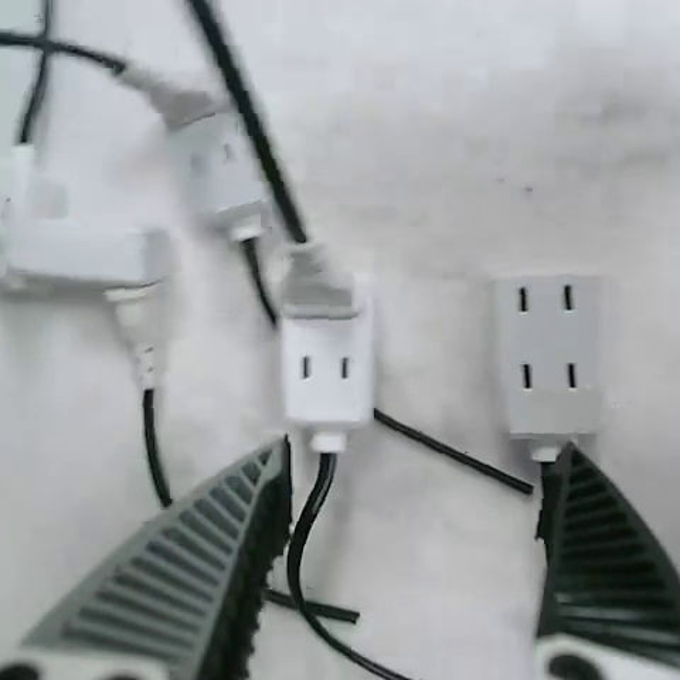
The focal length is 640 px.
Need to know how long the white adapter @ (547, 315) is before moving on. 2.3 inches.
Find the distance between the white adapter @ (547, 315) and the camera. 7.9 inches.
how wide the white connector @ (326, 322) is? 1.1 inches.
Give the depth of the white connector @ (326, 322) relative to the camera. 7.6 inches.
